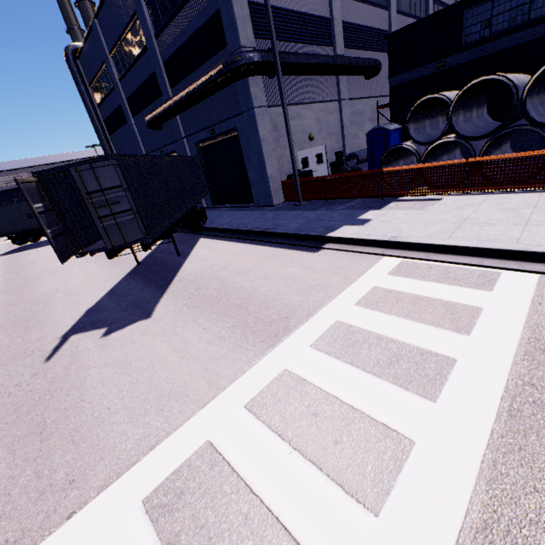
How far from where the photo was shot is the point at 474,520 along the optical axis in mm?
2188

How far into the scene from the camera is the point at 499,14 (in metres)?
13.3

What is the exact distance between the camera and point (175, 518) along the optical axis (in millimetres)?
2641

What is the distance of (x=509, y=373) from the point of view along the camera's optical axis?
3.29m

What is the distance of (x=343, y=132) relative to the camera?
19.3 m

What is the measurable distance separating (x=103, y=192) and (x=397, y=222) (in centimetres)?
830

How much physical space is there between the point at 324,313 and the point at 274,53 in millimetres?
12628

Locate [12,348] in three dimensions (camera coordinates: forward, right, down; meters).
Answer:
(6.63, -6.33, 1.86)

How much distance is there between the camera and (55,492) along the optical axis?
3123mm

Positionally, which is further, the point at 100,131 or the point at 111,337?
the point at 100,131

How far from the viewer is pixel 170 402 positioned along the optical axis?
157 inches

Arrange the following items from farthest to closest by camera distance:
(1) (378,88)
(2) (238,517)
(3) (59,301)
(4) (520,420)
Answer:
(1) (378,88) > (3) (59,301) > (4) (520,420) > (2) (238,517)

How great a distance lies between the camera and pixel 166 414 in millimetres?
3818

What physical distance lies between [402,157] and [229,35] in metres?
10.9

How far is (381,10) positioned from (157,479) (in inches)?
1169

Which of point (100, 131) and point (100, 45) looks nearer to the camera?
point (100, 45)

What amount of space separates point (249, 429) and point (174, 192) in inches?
404

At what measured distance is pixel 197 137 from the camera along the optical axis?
1867 centimetres

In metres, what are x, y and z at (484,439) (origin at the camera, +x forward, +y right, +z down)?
(2.70, 2.10, 1.66)

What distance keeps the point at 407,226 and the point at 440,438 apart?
6.25 meters

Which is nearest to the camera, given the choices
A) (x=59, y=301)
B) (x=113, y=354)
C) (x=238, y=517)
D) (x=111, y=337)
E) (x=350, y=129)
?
(x=238, y=517)

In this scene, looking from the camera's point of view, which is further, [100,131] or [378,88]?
[100,131]

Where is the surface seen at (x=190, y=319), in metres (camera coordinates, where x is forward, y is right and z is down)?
(6.11, -1.84, 1.06)
